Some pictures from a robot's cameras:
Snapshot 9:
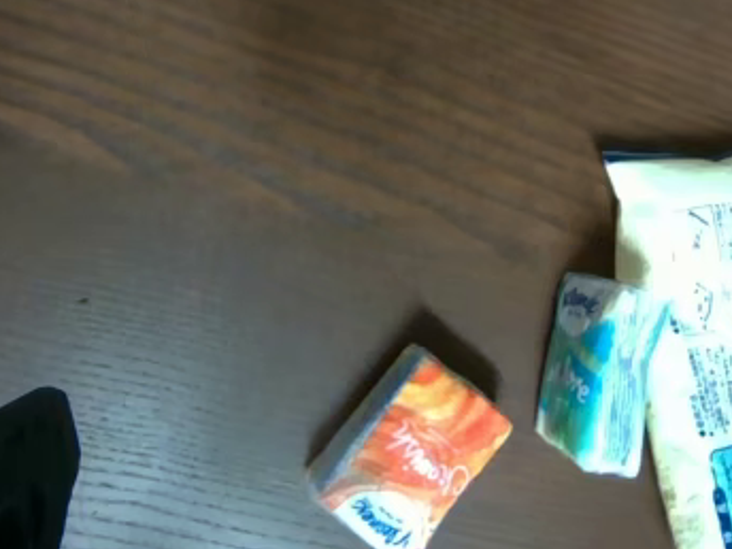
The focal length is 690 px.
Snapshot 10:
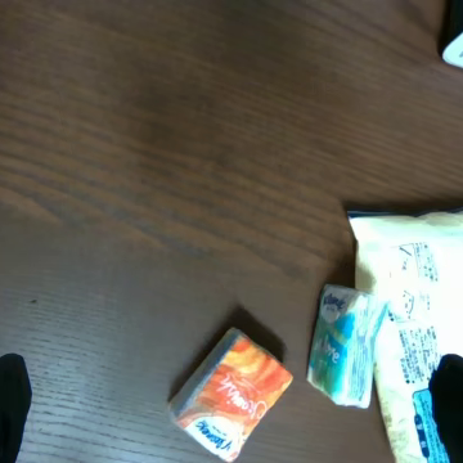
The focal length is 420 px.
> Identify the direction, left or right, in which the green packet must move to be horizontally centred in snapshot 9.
left
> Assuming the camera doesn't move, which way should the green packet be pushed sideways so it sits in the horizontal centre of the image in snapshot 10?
left
